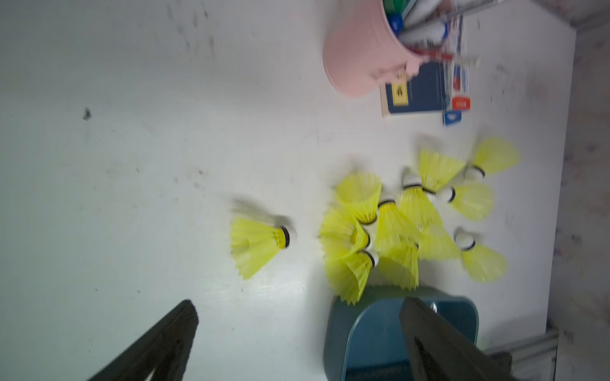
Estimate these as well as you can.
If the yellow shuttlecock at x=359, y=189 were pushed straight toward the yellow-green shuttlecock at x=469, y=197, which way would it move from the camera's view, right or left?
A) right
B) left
A) right
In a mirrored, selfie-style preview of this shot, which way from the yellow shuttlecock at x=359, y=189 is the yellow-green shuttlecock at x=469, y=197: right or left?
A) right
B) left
B) left
